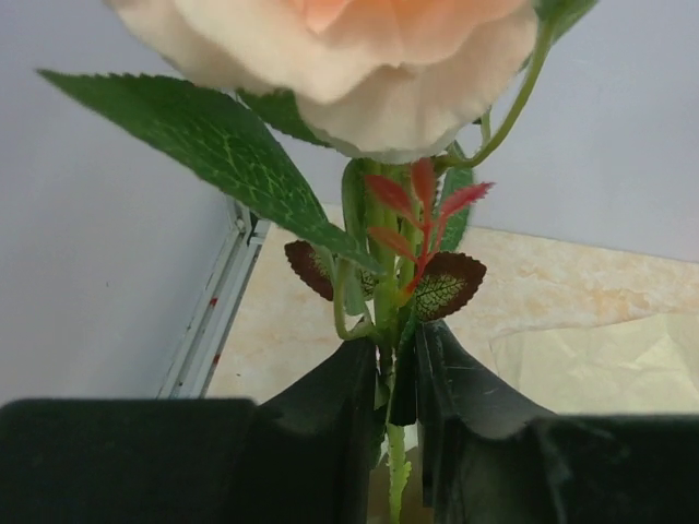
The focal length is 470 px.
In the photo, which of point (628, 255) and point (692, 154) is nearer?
point (692, 154)

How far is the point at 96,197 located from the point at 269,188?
31.4 centimetres

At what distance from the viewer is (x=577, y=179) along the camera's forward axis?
529 mm

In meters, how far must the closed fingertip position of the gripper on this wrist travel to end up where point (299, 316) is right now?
0.38

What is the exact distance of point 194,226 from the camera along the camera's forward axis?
0.53m

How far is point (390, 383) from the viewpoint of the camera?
4.78 inches

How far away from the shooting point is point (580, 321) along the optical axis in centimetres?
51.9

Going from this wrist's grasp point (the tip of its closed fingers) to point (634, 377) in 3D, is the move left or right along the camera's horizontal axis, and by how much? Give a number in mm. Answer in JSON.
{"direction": "right", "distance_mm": 287}

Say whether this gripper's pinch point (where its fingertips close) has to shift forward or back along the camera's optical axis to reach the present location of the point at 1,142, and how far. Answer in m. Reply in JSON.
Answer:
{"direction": "forward", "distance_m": 0.119}

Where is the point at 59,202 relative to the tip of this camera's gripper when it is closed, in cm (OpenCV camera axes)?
(-19.9, -5.7, 17.0)

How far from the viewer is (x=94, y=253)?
0.36 m

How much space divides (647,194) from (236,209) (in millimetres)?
507

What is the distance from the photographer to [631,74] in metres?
0.43

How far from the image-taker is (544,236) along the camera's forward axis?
23.74 inches

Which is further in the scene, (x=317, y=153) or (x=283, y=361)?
(x=317, y=153)

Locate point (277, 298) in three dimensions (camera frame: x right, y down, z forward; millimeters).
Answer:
(-76, 40, 527)

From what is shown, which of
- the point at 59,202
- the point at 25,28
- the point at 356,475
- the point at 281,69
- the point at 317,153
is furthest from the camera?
the point at 317,153

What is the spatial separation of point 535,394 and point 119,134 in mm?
435

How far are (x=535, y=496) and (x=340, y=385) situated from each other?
0.176 ft

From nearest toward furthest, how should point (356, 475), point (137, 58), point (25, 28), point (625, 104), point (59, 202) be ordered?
point (356, 475)
point (25, 28)
point (59, 202)
point (137, 58)
point (625, 104)

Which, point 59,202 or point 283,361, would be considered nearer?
point 59,202

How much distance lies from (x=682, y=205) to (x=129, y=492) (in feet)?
2.14

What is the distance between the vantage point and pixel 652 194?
0.53m

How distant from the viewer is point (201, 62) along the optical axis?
0.223 ft

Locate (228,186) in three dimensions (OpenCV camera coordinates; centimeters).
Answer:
(-2.1, -1.3, 8.4)

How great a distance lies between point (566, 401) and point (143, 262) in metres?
0.42

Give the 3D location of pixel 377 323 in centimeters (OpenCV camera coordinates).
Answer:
(0.7, 1.6, 12.1)
